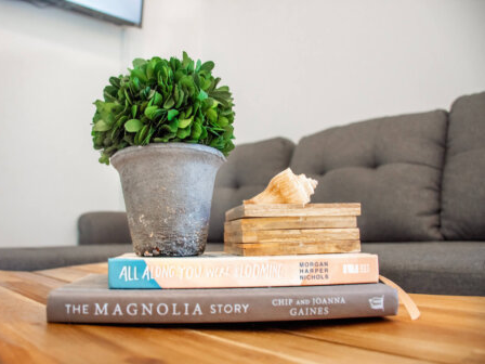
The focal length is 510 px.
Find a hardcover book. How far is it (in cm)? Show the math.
Pixel: (215, 303)
Edge pixels: (47, 303), (397, 303)
Apparent size = 397 - 47 = 350 px
Actual size ≈ 21.7 cm
Distance from the camera = focal length * actual size / apparent size = 510 * 21.7 / 350 = 31.6 cm
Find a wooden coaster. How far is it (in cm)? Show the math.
Pixel: (293, 248)
Edge pixels: (225, 249), (359, 246)
Apparent size = sqrt((359 - 225)^2 + (249 - 246)^2) = 134 px
Actual size ≈ 9.8 cm
Distance from the camera = focal length * actual size / apparent size = 510 * 9.8 / 134 = 37.3 cm
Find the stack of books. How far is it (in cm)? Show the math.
Pixel: (225, 288)
Edge pixels: (50, 295), (391, 288)
Apparent size = sqrt((391 - 50)^2 + (295 - 288)^2) = 341 px
Actual size ≈ 21.8 cm
Distance from the camera = focal length * actual size / apparent size = 510 * 21.8 / 341 = 32.6 cm
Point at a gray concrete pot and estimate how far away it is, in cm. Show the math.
Pixel: (168, 196)
Edge pixels: (167, 143), (169, 256)
Apparent size = sqrt((169 - 167)^2 + (256 - 143)^2) = 113 px
Actual size ≈ 8.8 cm
Distance from the camera = focal length * actual size / apparent size = 510 * 8.8 / 113 = 39.7 cm
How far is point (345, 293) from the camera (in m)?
0.324
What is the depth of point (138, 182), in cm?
40.4
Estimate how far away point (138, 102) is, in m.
0.402
